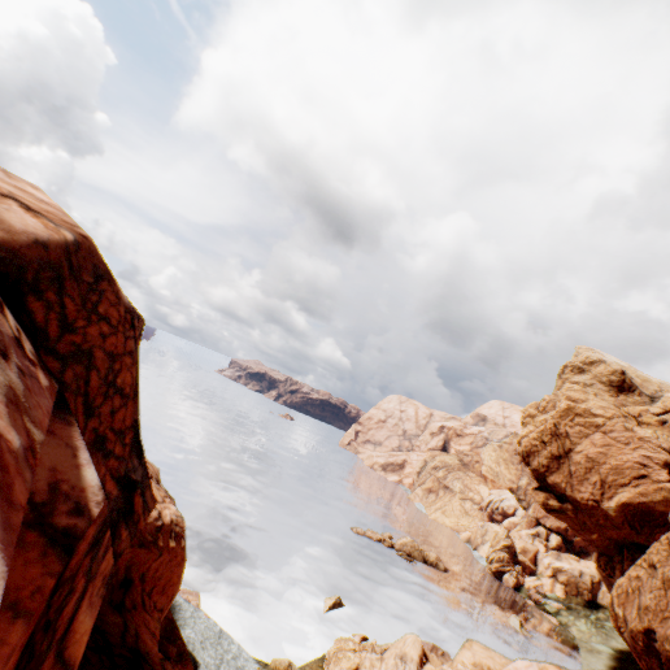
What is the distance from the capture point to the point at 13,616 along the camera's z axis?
317cm

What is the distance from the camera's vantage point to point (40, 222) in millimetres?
6394

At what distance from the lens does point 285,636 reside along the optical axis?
36.5m

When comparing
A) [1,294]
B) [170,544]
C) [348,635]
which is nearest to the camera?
[1,294]

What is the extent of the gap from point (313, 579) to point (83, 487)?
52207 mm

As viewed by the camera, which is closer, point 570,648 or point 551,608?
point 570,648

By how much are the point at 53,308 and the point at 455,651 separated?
5719 cm

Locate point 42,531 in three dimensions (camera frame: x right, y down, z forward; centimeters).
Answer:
(-289, 194, 384)

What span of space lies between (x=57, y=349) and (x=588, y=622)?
3601 inches

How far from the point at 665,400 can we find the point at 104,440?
72251mm

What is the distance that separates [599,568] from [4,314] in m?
73.9

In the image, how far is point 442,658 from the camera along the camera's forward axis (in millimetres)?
40939

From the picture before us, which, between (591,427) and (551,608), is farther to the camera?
(551,608)

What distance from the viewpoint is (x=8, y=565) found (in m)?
1.79

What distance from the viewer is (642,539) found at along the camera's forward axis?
49519 mm

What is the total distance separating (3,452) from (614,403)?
72754 millimetres

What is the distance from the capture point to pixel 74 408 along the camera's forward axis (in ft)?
18.6

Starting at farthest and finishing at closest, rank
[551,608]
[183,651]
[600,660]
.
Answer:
[551,608]
[600,660]
[183,651]

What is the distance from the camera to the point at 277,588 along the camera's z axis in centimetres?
4357

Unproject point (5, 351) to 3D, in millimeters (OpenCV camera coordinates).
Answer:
(-3132, 159, 3732)

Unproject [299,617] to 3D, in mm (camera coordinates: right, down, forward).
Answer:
(-3662, 28024, 40225)

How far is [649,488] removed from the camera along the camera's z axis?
46765 mm

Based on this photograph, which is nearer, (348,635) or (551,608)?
(348,635)
